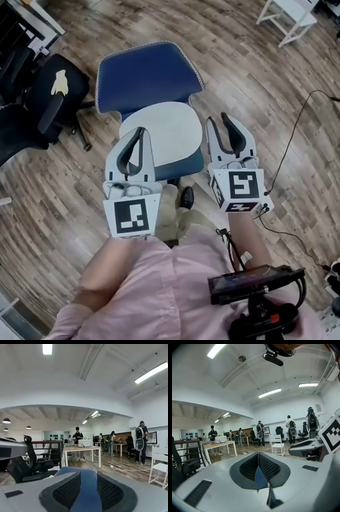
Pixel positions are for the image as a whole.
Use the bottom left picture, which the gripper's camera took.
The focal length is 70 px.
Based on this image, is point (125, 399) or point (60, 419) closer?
point (125, 399)

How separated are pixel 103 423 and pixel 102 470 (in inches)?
171.11

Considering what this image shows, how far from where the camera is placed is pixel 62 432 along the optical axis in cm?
557.2

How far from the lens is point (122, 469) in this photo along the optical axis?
1680 millimetres

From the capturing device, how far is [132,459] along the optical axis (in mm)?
2485

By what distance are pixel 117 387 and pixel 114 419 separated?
239.5 cm

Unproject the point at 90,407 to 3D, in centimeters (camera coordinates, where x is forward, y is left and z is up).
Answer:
(234.1, -22.8, 72.4)

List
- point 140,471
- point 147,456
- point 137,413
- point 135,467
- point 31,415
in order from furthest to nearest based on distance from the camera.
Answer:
1. point 31,415
2. point 137,413
3. point 147,456
4. point 135,467
5. point 140,471

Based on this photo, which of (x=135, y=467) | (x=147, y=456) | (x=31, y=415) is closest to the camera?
(x=135, y=467)

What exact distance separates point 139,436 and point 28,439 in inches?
129.65

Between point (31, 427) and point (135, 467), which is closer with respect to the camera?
point (135, 467)

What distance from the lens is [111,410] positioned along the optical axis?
8.564 ft

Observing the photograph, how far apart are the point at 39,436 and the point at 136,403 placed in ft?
22.977

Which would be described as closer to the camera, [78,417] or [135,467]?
[135,467]

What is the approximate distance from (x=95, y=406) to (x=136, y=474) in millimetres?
2505

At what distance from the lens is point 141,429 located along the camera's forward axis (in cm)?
190.9

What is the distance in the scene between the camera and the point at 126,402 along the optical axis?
3.013m

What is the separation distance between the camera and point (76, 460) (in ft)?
9.756

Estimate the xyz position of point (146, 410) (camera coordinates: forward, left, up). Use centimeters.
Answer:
(238.7, -284.3, 92.1)

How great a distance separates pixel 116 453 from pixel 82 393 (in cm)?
404.5

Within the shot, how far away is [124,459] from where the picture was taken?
2.655 metres

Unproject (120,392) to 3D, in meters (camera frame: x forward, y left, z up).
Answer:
(2.908, -1.716, 1.781)

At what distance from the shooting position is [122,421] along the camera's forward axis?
397.7 centimetres
